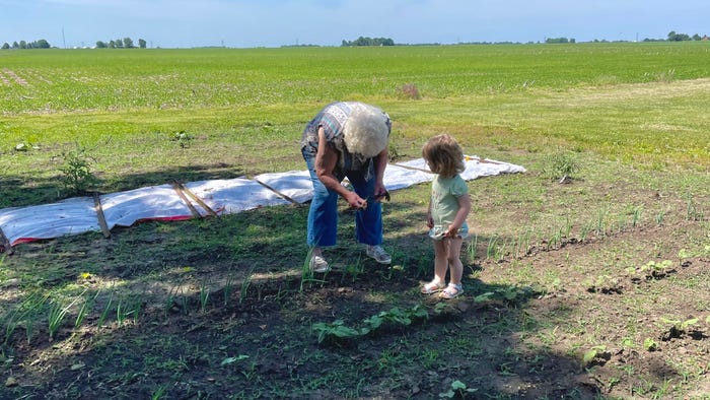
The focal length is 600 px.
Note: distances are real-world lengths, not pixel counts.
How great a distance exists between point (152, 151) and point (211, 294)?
644cm

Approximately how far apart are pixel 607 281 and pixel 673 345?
33.9 inches

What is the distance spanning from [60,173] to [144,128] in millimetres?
4433

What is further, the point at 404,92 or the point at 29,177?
the point at 404,92

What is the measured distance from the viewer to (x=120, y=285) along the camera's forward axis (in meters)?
4.26

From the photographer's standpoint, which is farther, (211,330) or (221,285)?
(221,285)

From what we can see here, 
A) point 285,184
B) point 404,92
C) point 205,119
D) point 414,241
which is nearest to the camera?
point 414,241

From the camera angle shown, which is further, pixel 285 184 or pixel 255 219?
pixel 285 184

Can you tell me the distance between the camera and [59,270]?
15.1 ft

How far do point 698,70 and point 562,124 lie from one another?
89.1ft

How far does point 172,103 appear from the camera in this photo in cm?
2197

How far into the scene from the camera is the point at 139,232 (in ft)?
18.5

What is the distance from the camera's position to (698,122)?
1320cm

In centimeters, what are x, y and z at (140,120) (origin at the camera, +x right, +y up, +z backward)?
(-518, 192, -1438)

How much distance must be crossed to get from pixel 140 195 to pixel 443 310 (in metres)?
4.15

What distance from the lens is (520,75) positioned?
3497 cm

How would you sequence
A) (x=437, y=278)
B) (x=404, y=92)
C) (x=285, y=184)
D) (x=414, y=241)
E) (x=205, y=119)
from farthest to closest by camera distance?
1. (x=404, y=92)
2. (x=205, y=119)
3. (x=285, y=184)
4. (x=414, y=241)
5. (x=437, y=278)

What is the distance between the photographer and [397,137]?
11.0m

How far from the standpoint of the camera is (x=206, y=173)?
26.7ft

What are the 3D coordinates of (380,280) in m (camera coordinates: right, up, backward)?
(0.19, -0.58, -4.31)

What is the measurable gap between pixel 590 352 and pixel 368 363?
1148mm

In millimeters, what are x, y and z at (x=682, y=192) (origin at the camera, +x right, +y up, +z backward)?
(3707, 86, -6746)

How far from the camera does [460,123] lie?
512 inches
